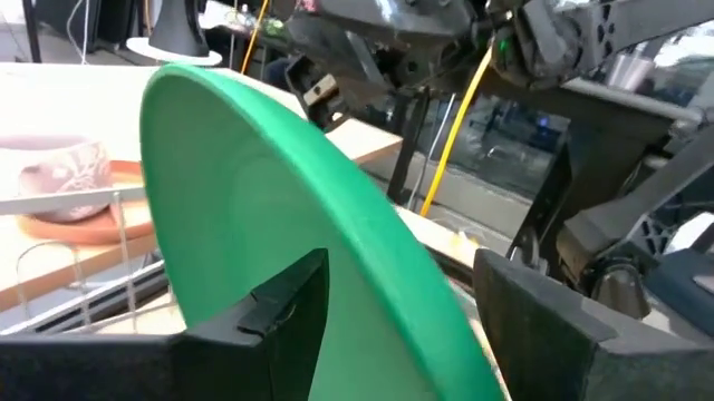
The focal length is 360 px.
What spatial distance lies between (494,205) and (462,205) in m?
0.215

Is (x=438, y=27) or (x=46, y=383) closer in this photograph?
(x=46, y=383)

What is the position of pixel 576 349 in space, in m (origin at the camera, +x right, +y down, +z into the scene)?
(0.036, 0.024, 0.060)

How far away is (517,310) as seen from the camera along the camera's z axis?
0.259ft

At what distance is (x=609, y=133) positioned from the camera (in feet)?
2.105

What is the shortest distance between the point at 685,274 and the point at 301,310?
147.0 centimetres

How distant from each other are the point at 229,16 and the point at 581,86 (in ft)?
7.046

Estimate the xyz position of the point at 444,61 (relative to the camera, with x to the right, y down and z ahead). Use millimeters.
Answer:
(56, -94, 238)

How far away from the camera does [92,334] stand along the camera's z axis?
1.44 inches

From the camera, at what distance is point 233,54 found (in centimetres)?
212.7

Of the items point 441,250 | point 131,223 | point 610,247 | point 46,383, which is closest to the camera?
point 46,383

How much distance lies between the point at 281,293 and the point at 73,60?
12.755ft

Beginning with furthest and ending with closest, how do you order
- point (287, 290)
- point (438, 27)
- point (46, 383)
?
point (438, 27), point (287, 290), point (46, 383)

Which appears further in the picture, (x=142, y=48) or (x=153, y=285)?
(x=142, y=48)

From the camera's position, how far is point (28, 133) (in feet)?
1.315

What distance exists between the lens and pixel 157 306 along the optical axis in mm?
337

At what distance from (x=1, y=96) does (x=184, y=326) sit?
2.218 ft

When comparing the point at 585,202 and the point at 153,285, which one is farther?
the point at 585,202

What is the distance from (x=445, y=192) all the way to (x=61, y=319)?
2.350m

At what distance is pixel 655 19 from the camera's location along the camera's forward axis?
26.6cm

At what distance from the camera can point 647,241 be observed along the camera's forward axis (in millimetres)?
333

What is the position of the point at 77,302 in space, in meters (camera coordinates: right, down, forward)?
(-0.246, 0.086, 0.311)

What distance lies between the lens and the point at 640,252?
331 millimetres
